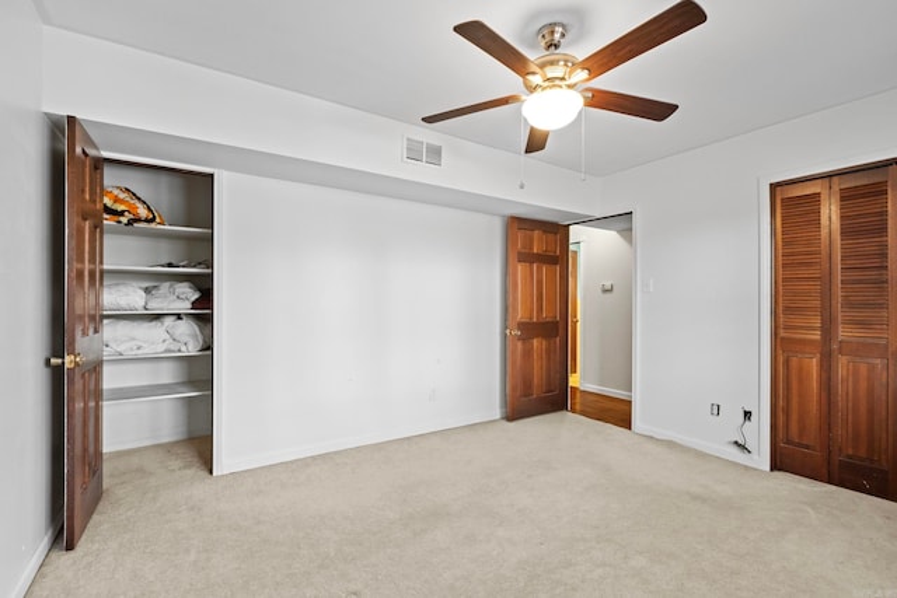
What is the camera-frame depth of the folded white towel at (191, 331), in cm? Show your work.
Edge pixels: (165, 330), (211, 330)
Physical size parallel to the image plane ~ 35.0 cm
Apparent size = 211 - 165 = 46 px
Focal length ~ 460 px
Depth = focal length * physical size / apparent size = 460 * 35.0 / 46 = 350.0 cm
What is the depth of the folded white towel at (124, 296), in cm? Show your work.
Edge pixels: (103, 296), (146, 296)
Physical size parallel to the image plane ~ 30.3 cm
Apparent size = 146 - 103 = 43 px
Depth = focal length * physical size / apparent size = 460 * 30.3 / 43 = 324.1 cm
